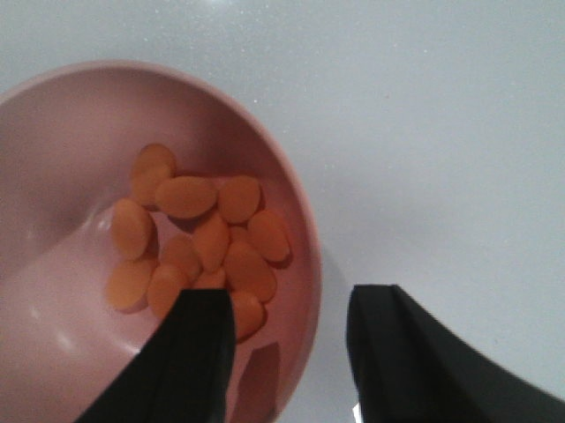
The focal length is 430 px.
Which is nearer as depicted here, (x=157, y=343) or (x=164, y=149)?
(x=157, y=343)

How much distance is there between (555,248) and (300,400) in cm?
12.2

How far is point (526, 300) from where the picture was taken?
0.584ft

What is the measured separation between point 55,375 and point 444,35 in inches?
8.05

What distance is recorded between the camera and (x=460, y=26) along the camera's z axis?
18.7cm

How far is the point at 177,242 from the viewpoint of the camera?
0.17 m

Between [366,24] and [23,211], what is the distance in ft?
0.51

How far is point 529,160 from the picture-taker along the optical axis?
181mm

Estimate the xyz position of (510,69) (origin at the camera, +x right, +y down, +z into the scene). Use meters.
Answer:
(0.097, -0.056, 0.184)

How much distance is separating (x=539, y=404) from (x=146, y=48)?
7.43 inches

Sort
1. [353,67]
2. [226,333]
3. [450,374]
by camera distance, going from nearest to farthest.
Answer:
[450,374]
[226,333]
[353,67]

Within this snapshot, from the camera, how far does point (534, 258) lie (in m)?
0.18

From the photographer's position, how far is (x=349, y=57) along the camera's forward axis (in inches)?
7.46

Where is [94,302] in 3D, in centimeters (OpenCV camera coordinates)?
(-7.4, 4.1, 17.6)

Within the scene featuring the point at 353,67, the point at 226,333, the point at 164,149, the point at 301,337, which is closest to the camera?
the point at 226,333

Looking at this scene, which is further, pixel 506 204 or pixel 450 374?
pixel 506 204

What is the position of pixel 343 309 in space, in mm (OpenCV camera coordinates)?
(27, 46, 183)

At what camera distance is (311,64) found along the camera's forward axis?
0.19 metres

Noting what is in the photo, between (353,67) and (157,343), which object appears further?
(353,67)

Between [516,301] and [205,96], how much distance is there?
0.481ft

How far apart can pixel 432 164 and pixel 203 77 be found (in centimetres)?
10.6

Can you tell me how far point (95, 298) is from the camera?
17.6cm

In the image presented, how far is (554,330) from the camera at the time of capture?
0.578 ft
